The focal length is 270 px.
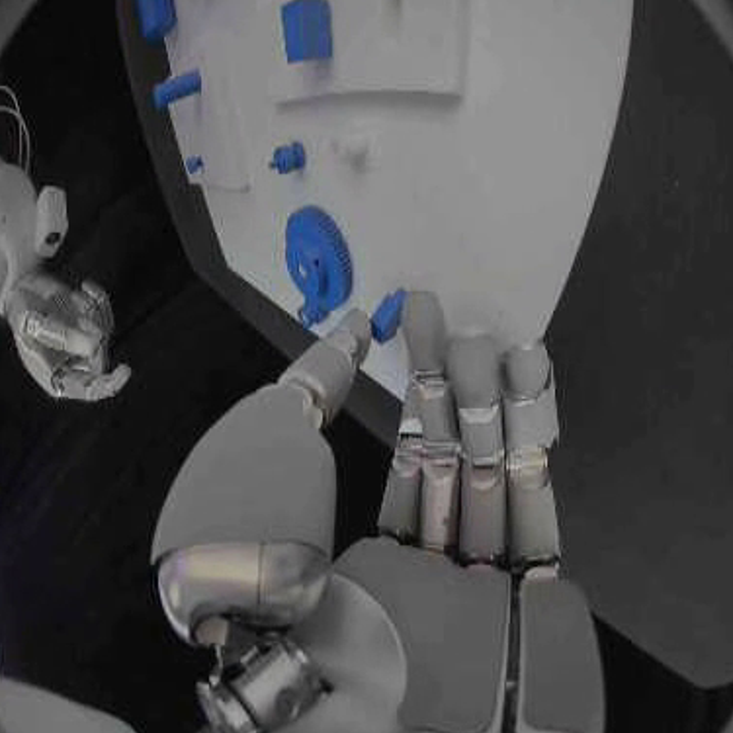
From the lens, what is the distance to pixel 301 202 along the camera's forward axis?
0.170m

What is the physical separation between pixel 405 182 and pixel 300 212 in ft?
0.265

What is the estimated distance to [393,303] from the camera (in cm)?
14.0

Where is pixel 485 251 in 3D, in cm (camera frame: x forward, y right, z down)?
(10.6, 5.2, -4.1)

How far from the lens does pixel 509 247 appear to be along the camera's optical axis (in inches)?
3.84

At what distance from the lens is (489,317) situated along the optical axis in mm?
123

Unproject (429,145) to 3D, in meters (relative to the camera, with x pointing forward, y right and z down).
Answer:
(0.096, 0.025, -0.074)

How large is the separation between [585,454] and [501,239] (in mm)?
118

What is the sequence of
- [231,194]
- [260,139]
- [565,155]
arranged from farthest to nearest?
[231,194], [260,139], [565,155]

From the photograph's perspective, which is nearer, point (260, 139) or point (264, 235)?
point (260, 139)

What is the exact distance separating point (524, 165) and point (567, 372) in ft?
0.275

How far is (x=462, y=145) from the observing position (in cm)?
8.7

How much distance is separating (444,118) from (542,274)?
0.207 feet

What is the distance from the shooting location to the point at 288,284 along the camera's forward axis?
0.255 metres

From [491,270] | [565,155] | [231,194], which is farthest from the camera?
[231,194]

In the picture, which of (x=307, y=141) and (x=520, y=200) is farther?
(x=307, y=141)

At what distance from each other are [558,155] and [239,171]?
0.219 meters

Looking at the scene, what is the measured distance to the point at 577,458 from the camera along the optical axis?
132mm

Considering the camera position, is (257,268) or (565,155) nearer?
(565,155)

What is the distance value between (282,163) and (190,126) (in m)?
0.162

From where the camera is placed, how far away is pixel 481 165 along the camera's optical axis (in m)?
0.087

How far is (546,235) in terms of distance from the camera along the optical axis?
8.4 centimetres

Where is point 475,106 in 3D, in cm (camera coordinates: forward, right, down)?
(7.5, 3.9, -7.6)
